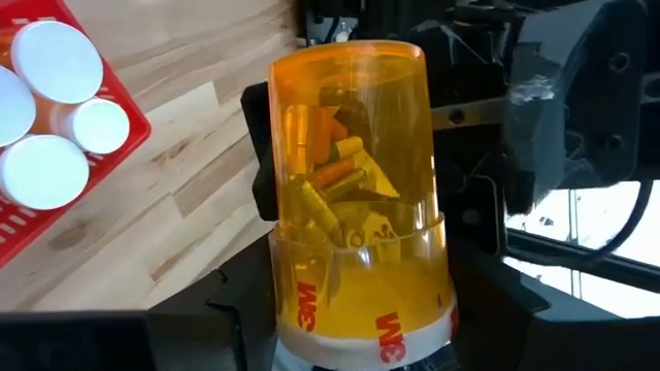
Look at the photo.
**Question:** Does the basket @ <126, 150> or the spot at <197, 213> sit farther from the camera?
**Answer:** the spot at <197, 213>

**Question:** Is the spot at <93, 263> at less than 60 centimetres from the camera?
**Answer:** yes

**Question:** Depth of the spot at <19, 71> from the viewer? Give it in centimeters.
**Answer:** 18 centimetres

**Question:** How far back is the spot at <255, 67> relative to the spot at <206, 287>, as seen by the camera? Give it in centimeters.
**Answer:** 38 centimetres

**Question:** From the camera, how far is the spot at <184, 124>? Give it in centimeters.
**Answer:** 37 centimetres

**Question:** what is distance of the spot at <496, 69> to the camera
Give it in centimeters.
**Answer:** 13 centimetres

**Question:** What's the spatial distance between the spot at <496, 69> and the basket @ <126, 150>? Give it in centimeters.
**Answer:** 26 centimetres

